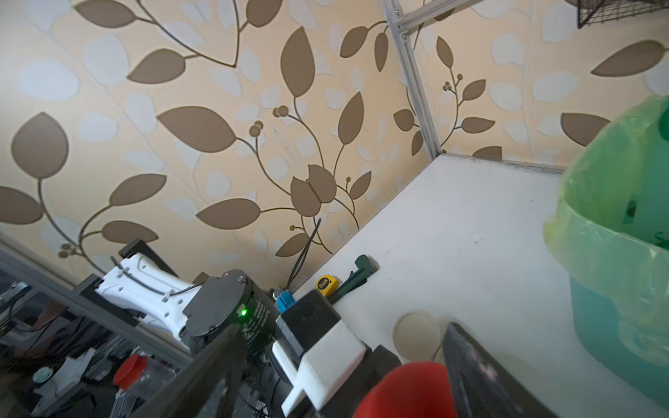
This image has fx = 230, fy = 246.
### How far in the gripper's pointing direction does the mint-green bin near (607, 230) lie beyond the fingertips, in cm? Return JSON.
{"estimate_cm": 9.5}

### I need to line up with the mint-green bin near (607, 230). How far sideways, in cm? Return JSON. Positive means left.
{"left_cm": -20.9}

